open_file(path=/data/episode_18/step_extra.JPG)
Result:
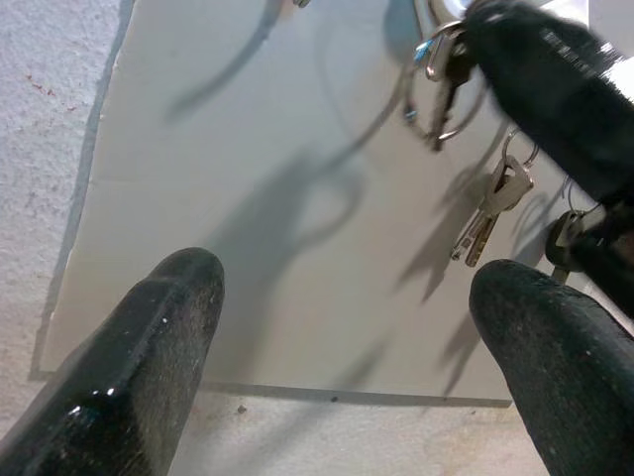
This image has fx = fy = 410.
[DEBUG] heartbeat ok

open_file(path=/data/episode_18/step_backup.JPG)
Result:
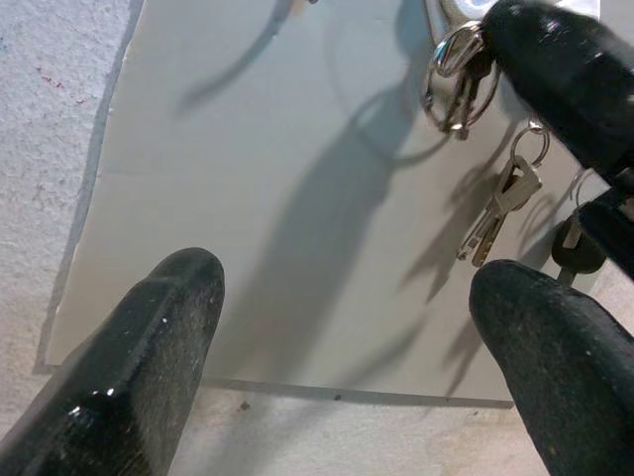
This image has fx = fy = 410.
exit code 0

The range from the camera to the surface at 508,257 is 23.3 cm.
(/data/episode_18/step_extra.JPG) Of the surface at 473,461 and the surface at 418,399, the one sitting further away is the surface at 473,461.
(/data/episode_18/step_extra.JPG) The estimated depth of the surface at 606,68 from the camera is 10.2 cm.
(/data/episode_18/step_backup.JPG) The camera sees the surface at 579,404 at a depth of 6.6 cm.
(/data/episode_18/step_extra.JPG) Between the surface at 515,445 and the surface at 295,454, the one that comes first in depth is the surface at 295,454.
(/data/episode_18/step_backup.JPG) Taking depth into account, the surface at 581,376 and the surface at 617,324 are 1.3 cm apart.
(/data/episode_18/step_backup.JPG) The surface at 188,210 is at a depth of 15.4 cm.
